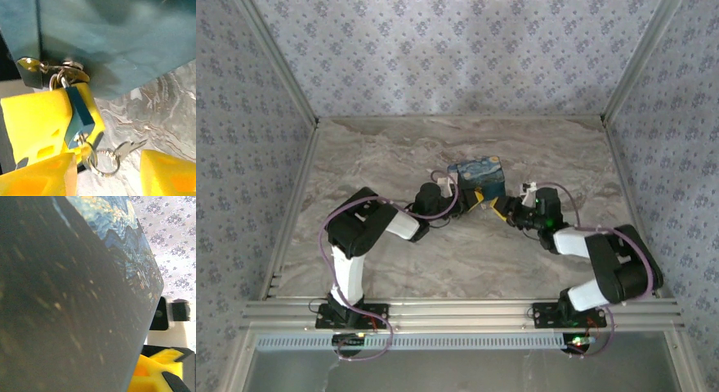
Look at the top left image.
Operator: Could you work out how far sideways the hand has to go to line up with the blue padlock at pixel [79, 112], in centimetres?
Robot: 1.4 centimetres to the left.
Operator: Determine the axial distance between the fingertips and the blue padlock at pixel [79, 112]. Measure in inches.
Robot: Roughly 1.0 inches.
